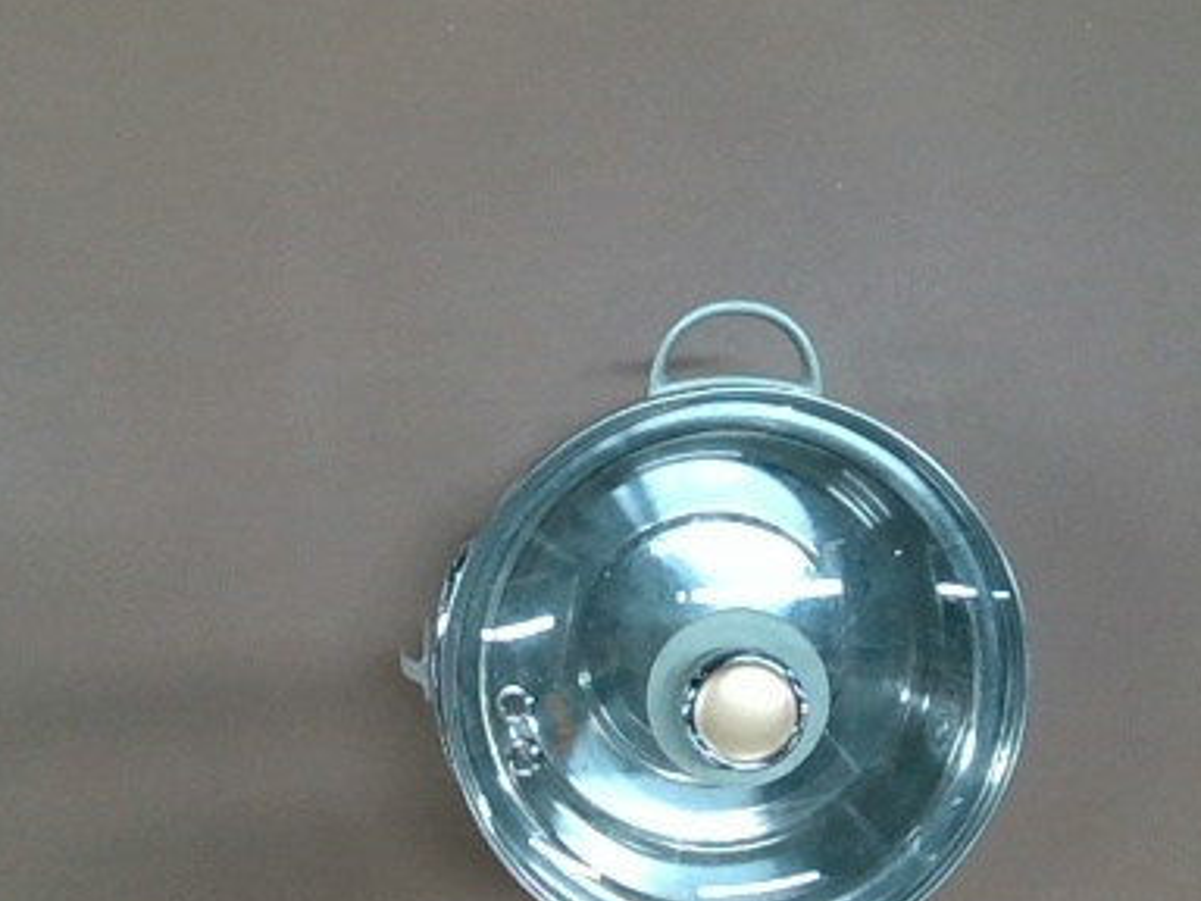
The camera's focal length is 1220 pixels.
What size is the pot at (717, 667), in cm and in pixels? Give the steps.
Actual span ≈ 24.0 cm
Opposite edges: (526, 886), (941, 470)
Apparent span = √((941 − 526)² + (886 − 470)²) = 588 px
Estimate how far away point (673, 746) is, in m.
0.461
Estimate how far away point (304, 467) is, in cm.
61.6
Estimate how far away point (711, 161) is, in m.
0.602
